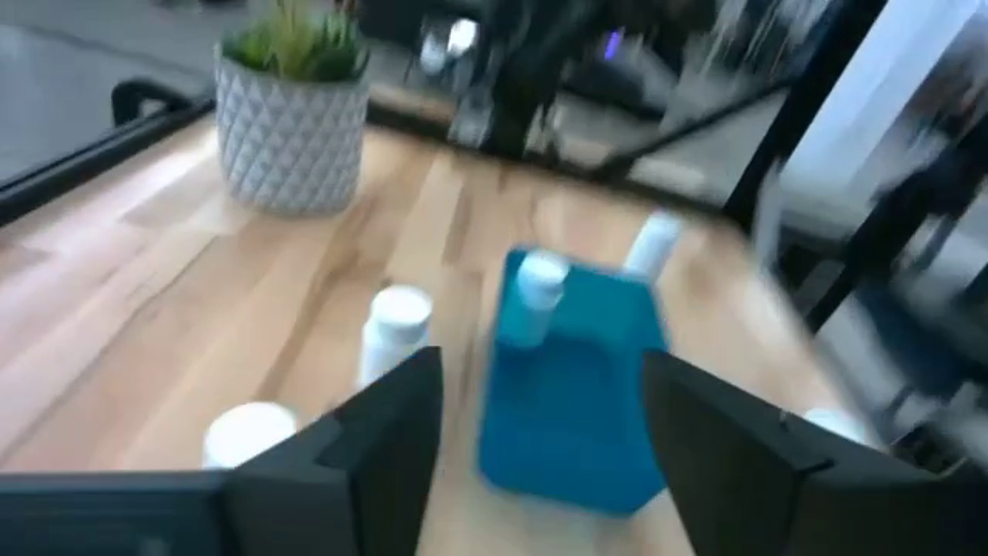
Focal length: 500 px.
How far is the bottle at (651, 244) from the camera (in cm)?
50.0
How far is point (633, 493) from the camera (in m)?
0.297
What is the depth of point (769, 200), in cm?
75.4
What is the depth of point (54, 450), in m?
0.271
